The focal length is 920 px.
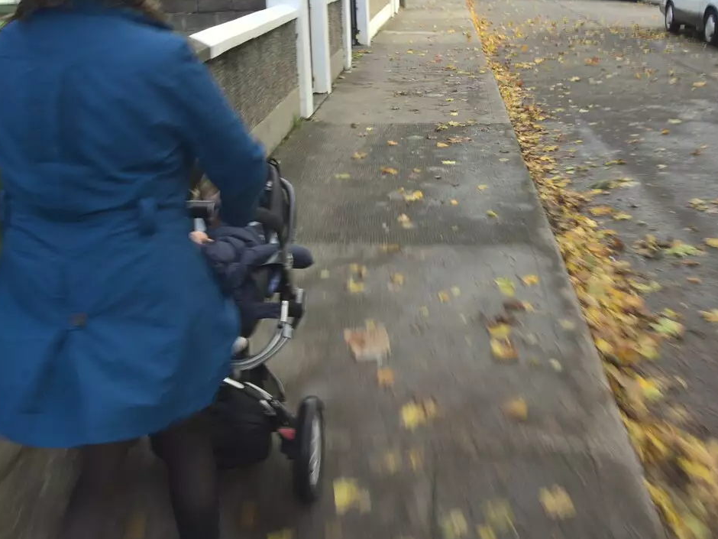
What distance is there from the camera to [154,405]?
87.4 inches

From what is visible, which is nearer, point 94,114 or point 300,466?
point 94,114

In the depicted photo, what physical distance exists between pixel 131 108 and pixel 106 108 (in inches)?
2.1

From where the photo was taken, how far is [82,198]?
215cm

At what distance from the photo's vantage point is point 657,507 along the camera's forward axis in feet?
10.5

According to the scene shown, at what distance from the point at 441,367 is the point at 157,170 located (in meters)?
2.36

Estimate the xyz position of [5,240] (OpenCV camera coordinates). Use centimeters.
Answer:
(-84, -7, 227)

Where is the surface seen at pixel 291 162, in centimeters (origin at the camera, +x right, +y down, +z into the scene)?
(-61, -97, 832)

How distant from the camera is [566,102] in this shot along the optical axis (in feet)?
39.1

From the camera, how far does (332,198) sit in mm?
7192

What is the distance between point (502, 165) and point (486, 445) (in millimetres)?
4868

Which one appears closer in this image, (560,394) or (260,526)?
(260,526)

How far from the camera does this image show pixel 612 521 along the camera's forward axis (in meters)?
3.11

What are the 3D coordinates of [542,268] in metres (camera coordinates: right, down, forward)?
(1.12, 0.00, 5.56)

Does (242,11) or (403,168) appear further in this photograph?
(242,11)

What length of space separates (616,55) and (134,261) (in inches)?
607

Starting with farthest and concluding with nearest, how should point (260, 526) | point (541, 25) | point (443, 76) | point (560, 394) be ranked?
point (541, 25)
point (443, 76)
point (560, 394)
point (260, 526)

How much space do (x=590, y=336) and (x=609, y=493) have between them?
4.79ft

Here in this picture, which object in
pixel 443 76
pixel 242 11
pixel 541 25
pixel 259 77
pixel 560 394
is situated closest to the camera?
pixel 560 394

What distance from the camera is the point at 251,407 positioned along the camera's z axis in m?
3.04

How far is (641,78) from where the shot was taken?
13.5 m

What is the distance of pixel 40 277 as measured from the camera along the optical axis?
218cm

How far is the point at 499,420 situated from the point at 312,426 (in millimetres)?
947
